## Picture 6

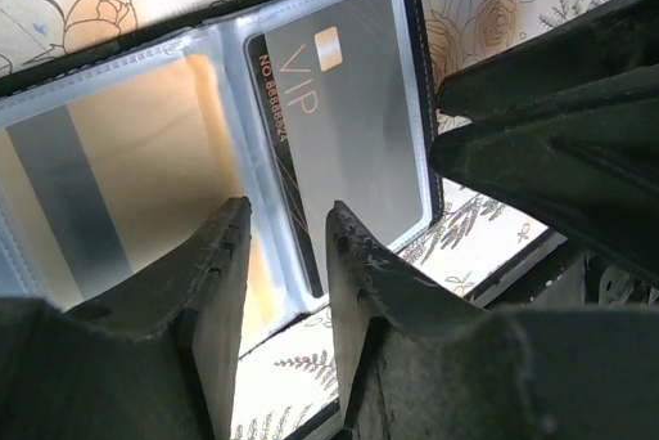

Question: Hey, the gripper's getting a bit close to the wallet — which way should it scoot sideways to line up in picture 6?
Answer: Left.

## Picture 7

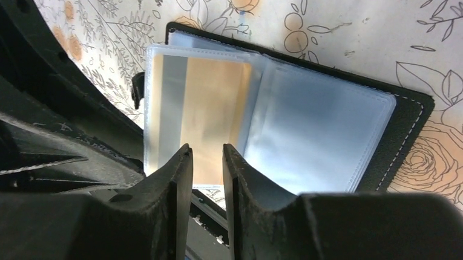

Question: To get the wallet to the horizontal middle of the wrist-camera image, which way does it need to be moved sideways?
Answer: Left.

